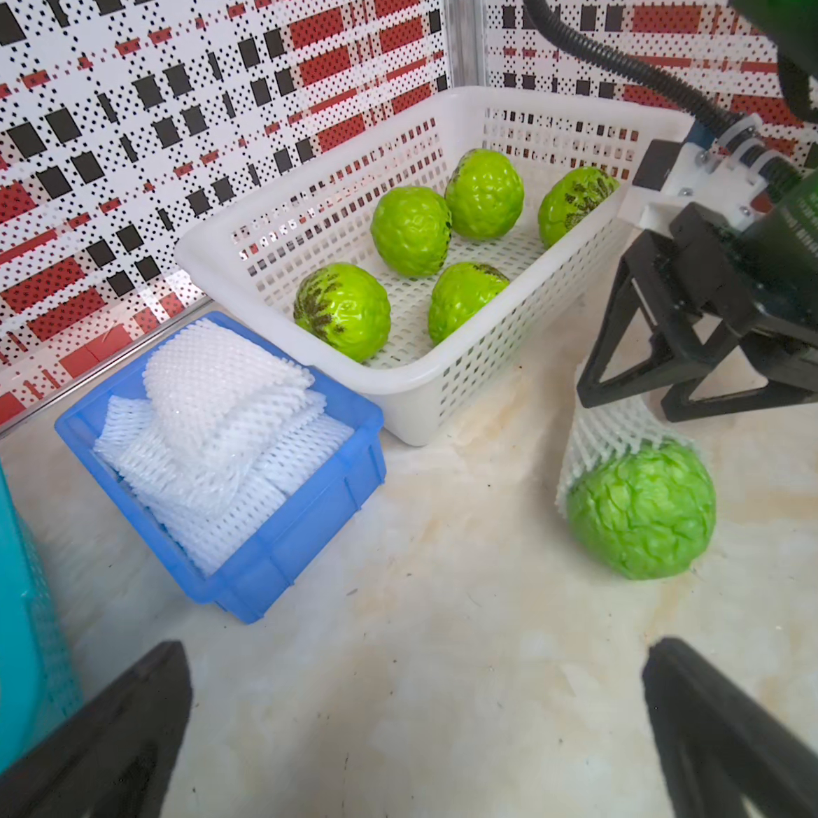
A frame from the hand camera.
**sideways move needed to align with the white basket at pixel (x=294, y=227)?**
left 0.11 m

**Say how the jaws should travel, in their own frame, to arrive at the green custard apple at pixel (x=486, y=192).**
right 0.06 m, up 0.05 m, forward 0.40 m

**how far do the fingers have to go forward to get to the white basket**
about 0.37 m

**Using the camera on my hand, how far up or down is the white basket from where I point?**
up 0.03 m

